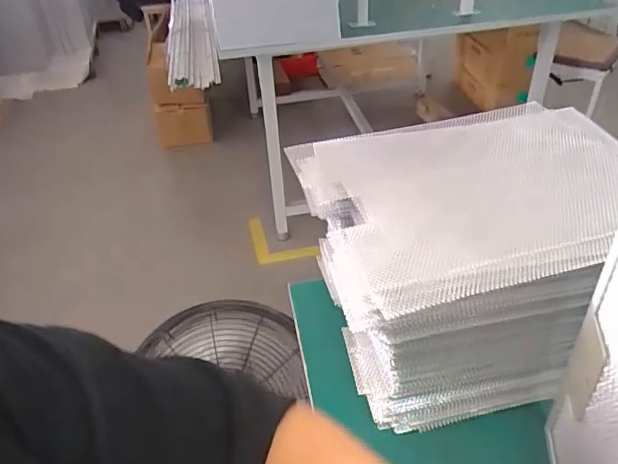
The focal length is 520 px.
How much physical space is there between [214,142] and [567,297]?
7.580ft

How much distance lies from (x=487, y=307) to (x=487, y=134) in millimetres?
238

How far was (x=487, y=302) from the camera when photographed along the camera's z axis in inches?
17.58

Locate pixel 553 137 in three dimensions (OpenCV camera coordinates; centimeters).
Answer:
(27.4, -10.6, 58.8)

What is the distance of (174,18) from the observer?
227.6cm

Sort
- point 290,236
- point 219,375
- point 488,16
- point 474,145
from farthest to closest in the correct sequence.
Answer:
1. point 290,236
2. point 488,16
3. point 474,145
4. point 219,375

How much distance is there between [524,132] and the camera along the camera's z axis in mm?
609

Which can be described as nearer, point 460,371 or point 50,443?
point 50,443

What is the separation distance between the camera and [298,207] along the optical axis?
1848 mm

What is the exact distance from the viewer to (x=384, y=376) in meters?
0.49

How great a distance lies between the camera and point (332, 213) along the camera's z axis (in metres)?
0.56

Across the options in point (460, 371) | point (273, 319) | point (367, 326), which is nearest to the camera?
point (367, 326)

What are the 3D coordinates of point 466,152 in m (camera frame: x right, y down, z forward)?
(0.179, -0.090, 0.594)

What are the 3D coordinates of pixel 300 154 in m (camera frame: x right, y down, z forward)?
(-0.009, -0.092, 0.615)

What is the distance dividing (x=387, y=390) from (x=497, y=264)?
163 millimetres

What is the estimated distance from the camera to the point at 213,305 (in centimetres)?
113.3

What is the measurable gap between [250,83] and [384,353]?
1869 mm

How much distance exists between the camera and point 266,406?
0.37m

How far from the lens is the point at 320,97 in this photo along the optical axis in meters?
2.71

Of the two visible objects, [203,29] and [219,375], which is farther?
[203,29]

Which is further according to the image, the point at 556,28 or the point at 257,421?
the point at 556,28

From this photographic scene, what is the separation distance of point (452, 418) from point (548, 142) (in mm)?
316

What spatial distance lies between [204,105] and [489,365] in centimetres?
216.3
